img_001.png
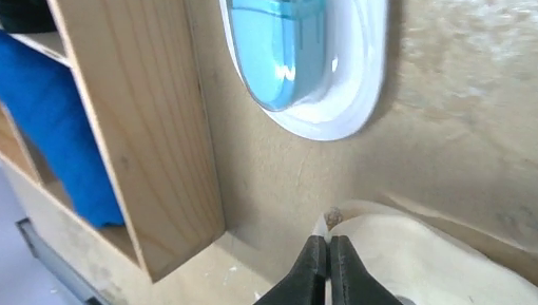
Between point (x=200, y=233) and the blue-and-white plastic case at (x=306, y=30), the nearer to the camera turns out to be the blue-and-white plastic case at (x=306, y=30).
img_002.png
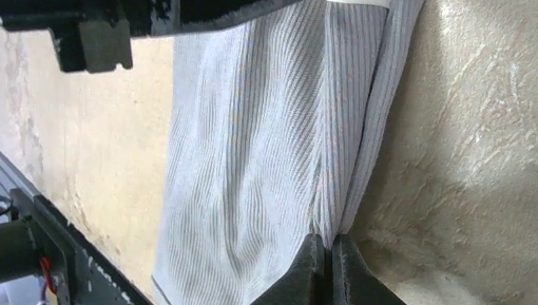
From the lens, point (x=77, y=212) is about 44.9 cm away.
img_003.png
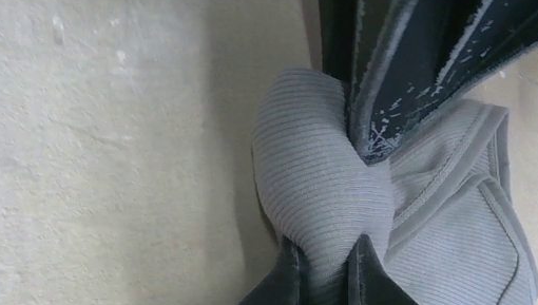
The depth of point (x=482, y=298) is 17.1 cm.
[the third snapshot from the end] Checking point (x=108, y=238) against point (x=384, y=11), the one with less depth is point (x=384, y=11).
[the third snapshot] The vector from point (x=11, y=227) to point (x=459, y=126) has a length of 15.5 cm.
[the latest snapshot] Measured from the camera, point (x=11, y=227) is 13.1 cm away.
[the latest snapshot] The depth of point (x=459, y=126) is 17.7 cm.
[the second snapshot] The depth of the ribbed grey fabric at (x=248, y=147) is 19.8 cm.
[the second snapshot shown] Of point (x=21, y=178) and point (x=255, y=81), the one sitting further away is point (x=21, y=178).
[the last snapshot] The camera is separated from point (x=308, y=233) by 12.4 cm.
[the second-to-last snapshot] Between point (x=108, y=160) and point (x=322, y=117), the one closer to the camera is point (x=322, y=117).
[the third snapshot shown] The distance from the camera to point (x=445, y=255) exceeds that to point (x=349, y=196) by 4.2 cm.
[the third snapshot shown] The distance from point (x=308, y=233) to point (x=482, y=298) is 9.6 cm.
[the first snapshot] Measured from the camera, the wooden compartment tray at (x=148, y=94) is 19.3 cm away.
